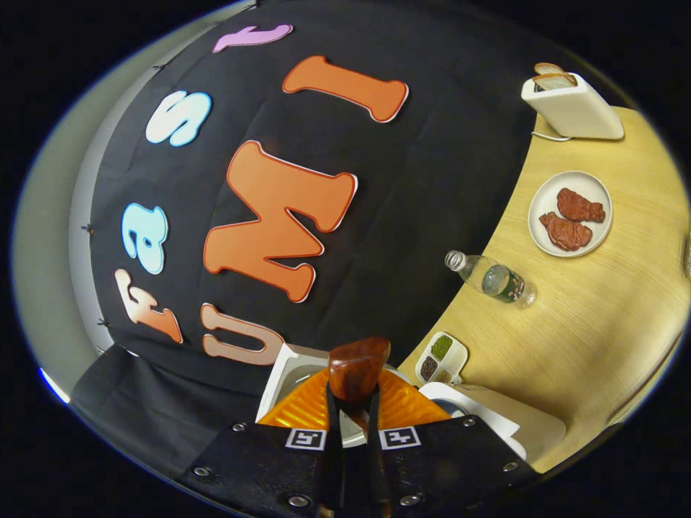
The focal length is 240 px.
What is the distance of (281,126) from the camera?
0.427 metres

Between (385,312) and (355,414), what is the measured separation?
53.6cm

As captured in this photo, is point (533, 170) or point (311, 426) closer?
point (311, 426)

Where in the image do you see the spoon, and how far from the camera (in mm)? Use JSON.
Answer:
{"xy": [358, 368], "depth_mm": 88}

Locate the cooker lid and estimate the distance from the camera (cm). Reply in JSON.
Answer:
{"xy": [284, 370], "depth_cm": 24.1}

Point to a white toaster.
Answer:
(570, 104)

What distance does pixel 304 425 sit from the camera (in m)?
0.067

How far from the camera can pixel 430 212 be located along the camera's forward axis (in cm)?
51.2

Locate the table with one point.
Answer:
[607, 324]

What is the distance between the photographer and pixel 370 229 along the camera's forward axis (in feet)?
1.722

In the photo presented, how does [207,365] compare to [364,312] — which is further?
[207,365]

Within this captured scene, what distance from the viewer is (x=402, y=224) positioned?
1.715 ft

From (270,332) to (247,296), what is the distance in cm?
15.5

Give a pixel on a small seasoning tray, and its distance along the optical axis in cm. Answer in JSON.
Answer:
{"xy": [441, 357], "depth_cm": 50.8}

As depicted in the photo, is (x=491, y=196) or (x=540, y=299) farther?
(x=491, y=196)

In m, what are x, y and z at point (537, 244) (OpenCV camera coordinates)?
(0.369, -0.035, 0.330)

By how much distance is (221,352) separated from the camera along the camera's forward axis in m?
0.680

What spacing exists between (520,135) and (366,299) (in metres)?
0.714

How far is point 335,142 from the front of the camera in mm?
448

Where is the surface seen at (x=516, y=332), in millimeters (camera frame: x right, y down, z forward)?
(332, 159, 336)

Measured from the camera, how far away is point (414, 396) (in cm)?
8.6

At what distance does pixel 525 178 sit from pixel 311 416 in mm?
674
